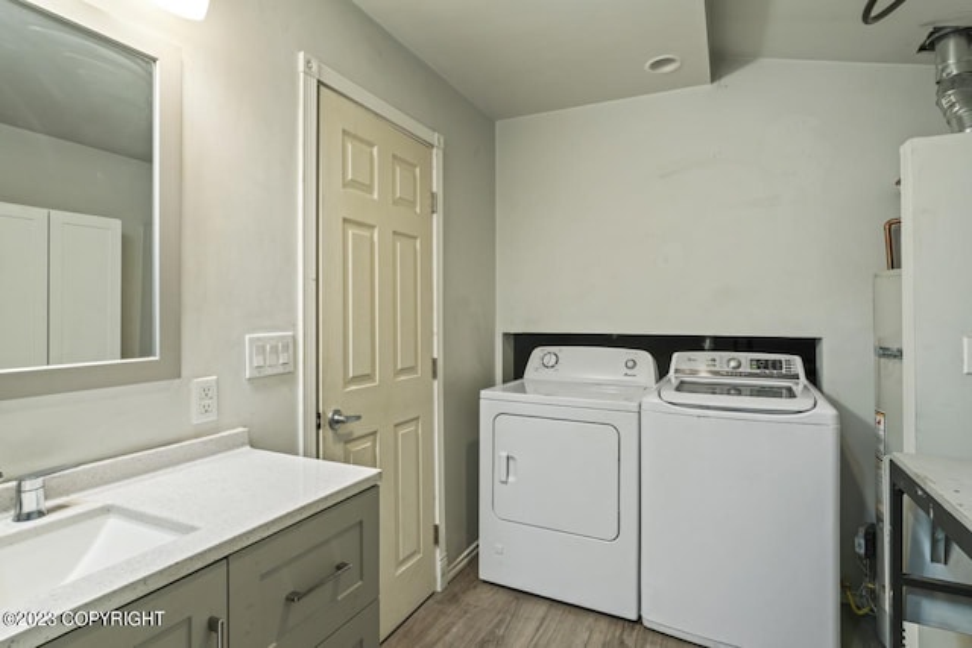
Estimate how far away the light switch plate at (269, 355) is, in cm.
153.5
